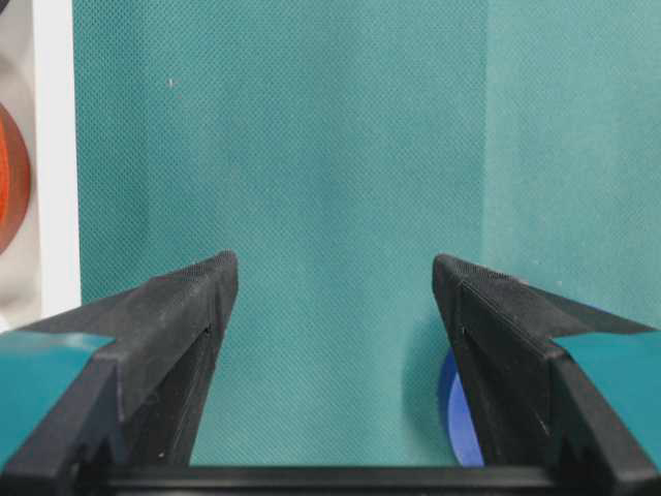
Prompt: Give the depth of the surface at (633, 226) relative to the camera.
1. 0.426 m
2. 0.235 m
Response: 2

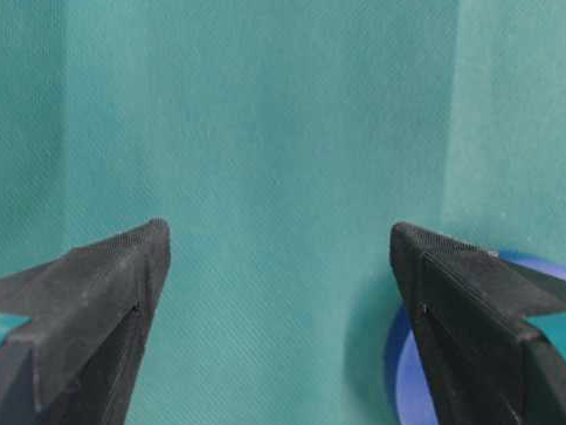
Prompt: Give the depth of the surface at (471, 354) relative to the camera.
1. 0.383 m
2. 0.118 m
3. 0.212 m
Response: 2

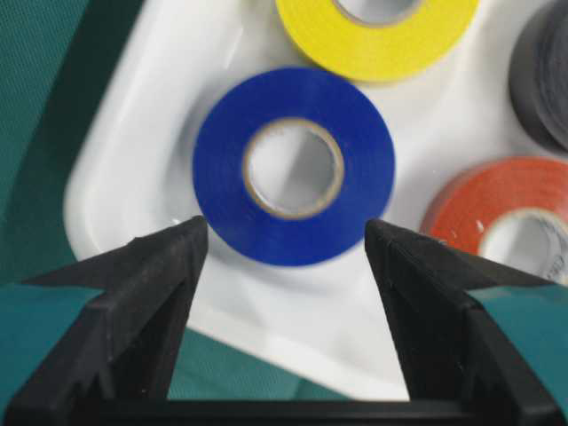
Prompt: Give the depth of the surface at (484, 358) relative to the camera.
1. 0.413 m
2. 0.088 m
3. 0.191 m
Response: 2

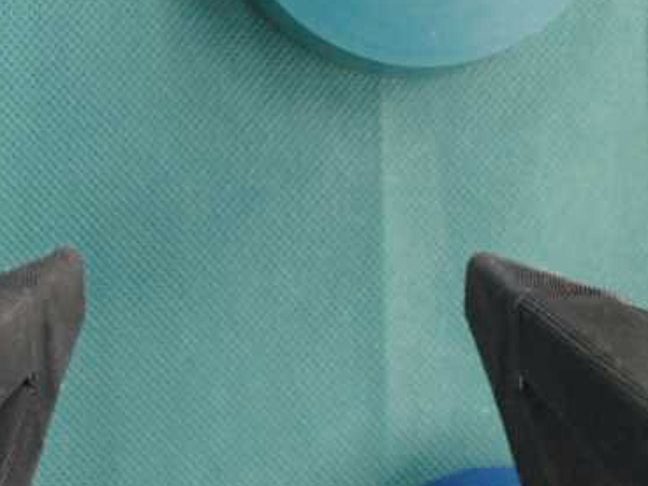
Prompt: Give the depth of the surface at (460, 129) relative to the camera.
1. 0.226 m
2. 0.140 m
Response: 1

